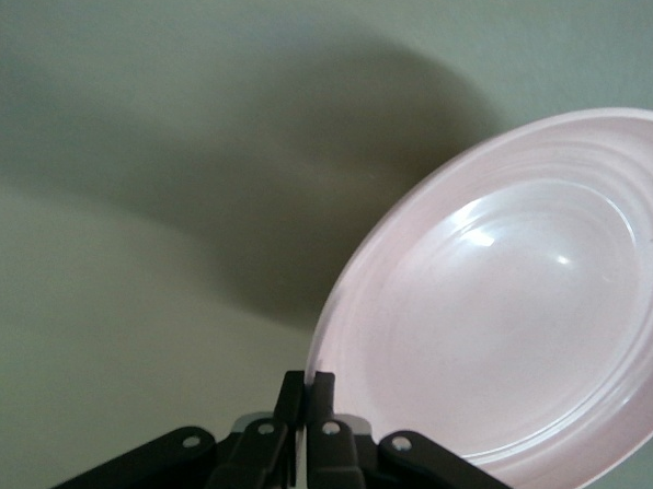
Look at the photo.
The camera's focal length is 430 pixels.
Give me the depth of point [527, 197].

About 16 centimeters from the camera.

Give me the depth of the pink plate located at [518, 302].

About 18 centimeters from the camera.

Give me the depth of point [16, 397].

About 34 centimeters from the camera.

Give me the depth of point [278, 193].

About 27 centimeters from the camera.

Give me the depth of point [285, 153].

About 26 centimeters from the camera.

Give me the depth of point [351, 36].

About 23 centimeters from the camera.

